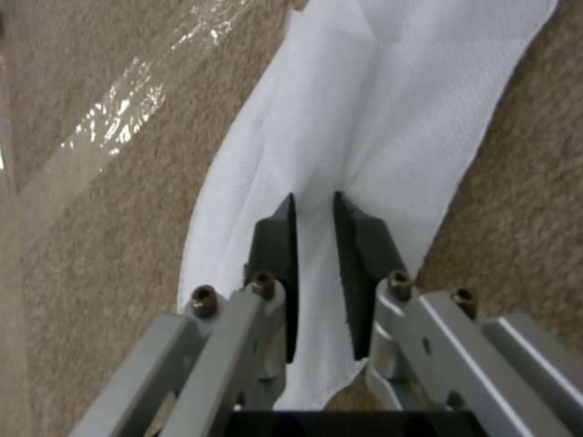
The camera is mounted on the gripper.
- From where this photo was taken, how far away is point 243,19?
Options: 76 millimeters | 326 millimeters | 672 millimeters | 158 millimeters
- 158 millimeters
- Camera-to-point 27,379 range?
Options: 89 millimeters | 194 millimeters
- 194 millimeters
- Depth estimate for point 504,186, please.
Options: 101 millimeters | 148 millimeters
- 101 millimeters
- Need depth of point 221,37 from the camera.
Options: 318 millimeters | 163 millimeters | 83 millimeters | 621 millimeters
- 163 millimeters
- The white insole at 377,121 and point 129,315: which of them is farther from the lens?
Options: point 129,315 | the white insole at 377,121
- point 129,315
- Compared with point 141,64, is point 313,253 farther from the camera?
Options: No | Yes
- No
